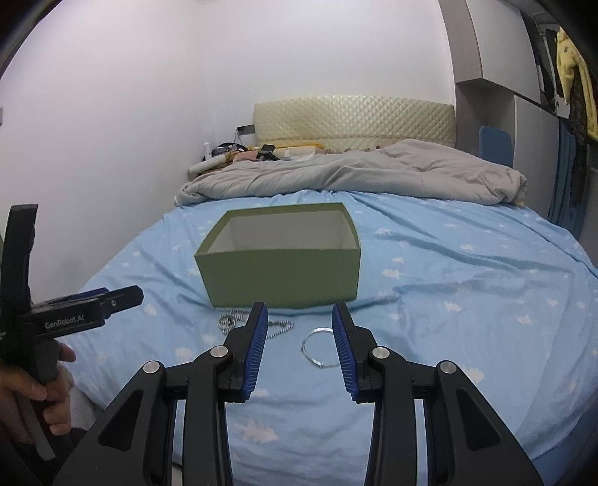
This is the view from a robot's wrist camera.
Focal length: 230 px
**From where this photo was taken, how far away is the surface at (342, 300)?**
Roughly 0.342 m.

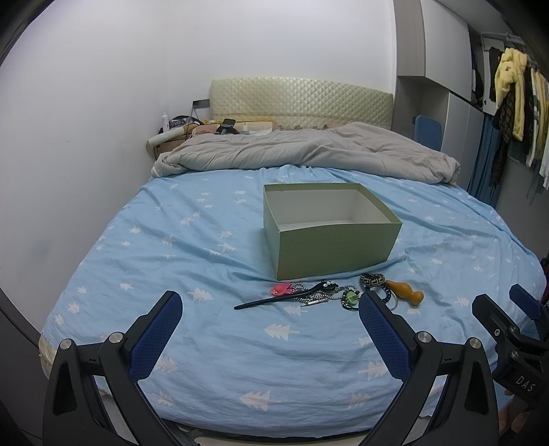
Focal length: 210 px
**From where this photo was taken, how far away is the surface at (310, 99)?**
Roughly 1.621 m.

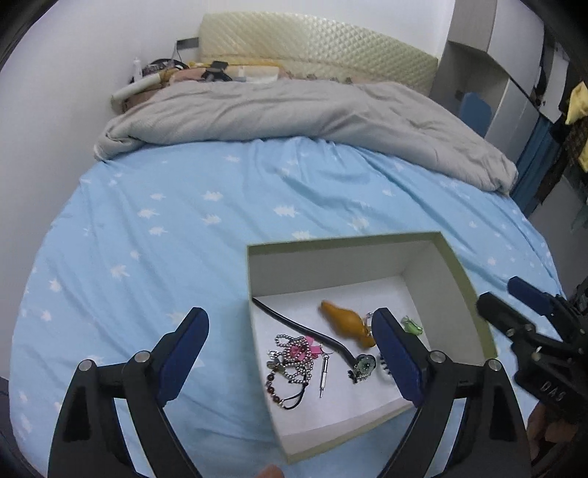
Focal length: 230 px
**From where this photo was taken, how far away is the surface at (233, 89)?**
Roughly 0.753 m.

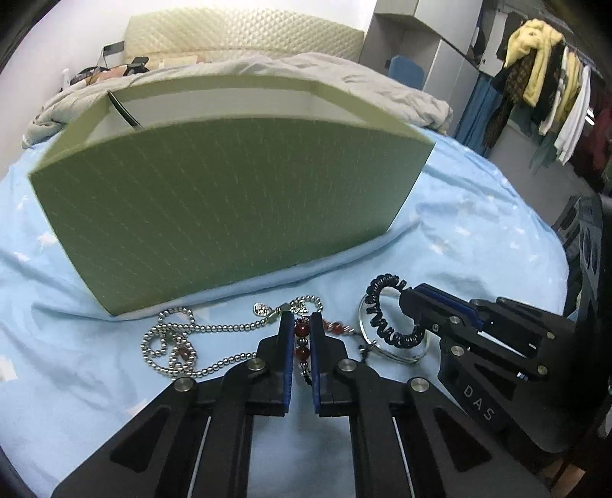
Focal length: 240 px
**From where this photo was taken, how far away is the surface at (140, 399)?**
Roughly 0.087 m.

